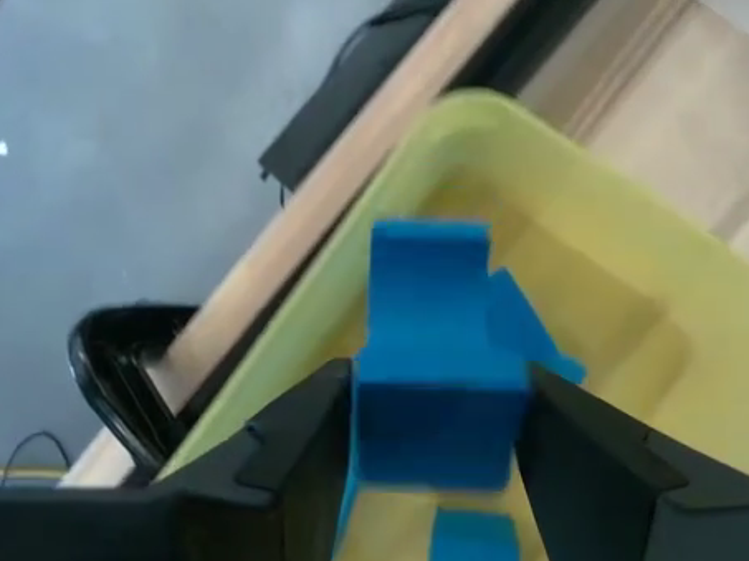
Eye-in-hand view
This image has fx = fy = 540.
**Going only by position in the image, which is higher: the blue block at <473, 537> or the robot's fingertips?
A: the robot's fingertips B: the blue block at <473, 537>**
A

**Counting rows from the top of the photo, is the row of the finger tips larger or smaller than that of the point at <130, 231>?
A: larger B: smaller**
A

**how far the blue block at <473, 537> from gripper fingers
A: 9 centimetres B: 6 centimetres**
A

